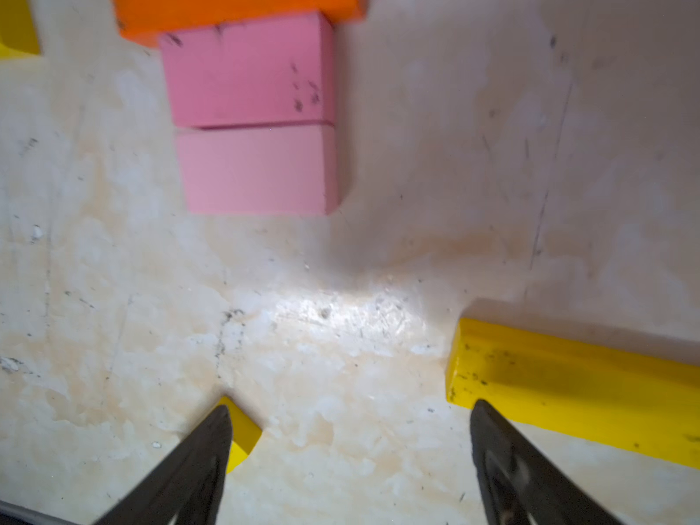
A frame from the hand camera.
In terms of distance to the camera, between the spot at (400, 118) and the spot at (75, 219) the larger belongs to the spot at (75, 219).
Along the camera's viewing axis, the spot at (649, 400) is 10 centimeters out.
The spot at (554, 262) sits 11 centimeters from the camera.
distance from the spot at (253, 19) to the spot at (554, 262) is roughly 13 centimeters
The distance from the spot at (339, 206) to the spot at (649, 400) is 13 centimeters.
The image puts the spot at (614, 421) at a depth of 11 centimeters.
